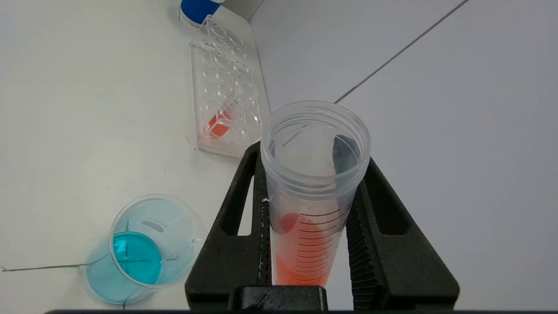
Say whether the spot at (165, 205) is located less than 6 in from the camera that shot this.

No.

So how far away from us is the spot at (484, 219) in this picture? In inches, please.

About 11.5 in.

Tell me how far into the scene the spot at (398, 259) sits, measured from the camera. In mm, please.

About 73 mm.

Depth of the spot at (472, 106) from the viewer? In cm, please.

About 32.1 cm.

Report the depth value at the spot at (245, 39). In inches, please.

About 27.6 in.

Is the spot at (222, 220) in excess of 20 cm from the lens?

No.

